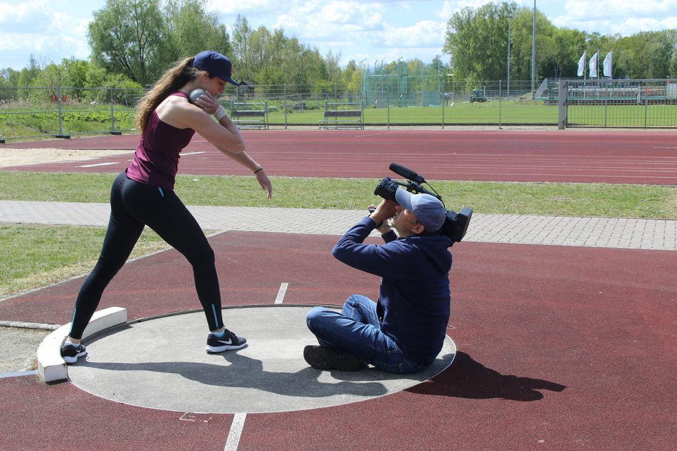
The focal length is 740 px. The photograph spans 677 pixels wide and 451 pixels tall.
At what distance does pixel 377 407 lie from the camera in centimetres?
404

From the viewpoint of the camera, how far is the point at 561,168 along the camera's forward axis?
17.5 metres

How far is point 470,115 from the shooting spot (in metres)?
46.0

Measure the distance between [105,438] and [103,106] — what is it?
39.4m

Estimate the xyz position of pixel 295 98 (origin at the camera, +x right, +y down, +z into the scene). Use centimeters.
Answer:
(-269, -804, 4681)

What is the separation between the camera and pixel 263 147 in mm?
26562

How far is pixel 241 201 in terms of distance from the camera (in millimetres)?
12727

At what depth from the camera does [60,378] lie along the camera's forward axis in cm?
447

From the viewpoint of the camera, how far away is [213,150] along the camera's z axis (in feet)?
77.4

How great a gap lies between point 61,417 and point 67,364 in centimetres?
84

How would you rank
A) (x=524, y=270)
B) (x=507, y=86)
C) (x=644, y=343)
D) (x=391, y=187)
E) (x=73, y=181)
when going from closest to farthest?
(x=391, y=187), (x=644, y=343), (x=524, y=270), (x=73, y=181), (x=507, y=86)

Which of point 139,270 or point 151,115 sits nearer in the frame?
point 151,115

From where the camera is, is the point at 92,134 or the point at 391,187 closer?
the point at 391,187

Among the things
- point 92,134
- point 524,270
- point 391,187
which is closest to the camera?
point 391,187

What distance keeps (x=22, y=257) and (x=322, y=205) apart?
17.5 feet

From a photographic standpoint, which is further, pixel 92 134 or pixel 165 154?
pixel 92 134

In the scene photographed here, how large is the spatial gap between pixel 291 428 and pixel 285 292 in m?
2.91

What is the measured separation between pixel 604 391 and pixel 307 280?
3.41 metres

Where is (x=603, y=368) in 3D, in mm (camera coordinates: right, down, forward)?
(1654, 896, 4641)

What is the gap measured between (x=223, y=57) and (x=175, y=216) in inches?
40.6

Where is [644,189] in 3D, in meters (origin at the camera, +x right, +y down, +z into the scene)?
(5.52, -0.66, 13.41)

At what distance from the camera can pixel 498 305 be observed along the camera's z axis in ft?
20.4

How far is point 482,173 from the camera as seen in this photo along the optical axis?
16875 mm
